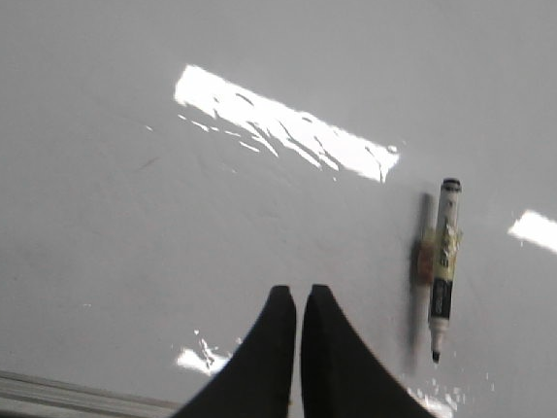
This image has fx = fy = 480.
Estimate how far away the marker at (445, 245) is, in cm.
34.2
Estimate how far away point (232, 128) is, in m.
0.318
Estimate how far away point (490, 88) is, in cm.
43.8
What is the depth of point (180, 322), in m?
0.280
